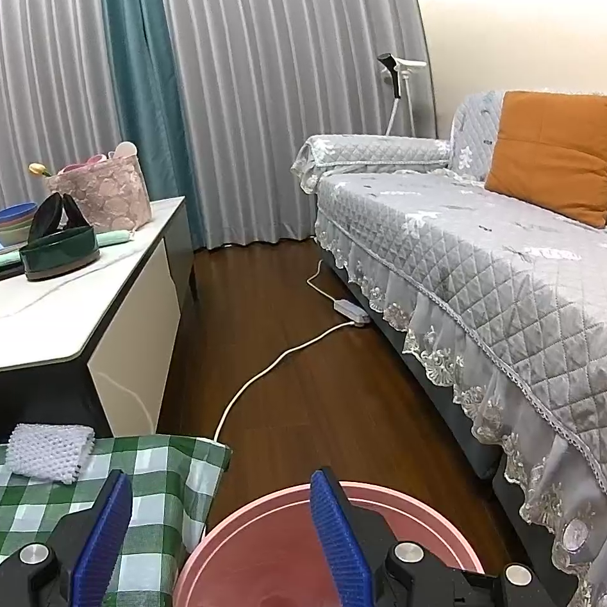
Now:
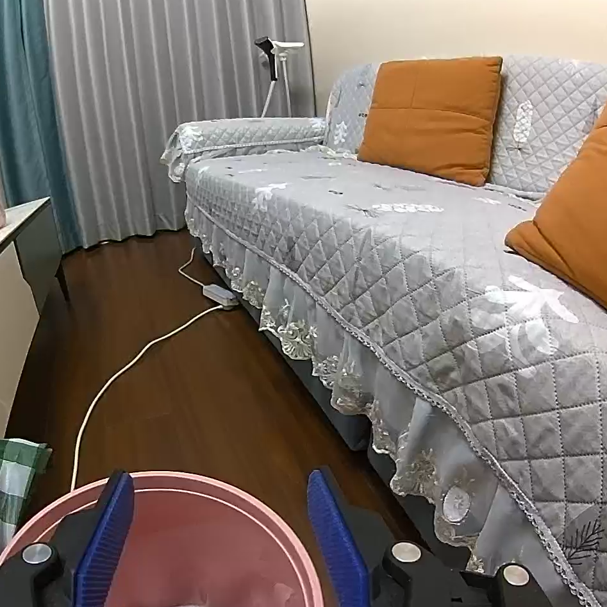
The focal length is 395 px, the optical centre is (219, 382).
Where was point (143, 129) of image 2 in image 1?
[270, 136]
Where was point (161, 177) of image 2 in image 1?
[288, 186]
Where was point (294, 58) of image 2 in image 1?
[415, 76]
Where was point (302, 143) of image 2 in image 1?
[428, 165]
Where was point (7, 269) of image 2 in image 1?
[159, 265]
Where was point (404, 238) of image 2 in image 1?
[559, 288]
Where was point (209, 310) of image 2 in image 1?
[341, 325]
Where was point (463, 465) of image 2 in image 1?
[589, 499]
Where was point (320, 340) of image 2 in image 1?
[466, 370]
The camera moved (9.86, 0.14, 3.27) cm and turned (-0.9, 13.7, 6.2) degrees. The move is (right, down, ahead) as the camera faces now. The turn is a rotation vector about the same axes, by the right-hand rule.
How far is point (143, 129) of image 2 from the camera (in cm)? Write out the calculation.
In image 1: (270, 136)
Lens distortion: too large to triangulate
Depth by eye ≈ 171.5 cm
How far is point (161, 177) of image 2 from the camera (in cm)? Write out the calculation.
In image 1: (288, 186)
Lens distortion: too large to triangulate
Depth by eye ≈ 189.3 cm
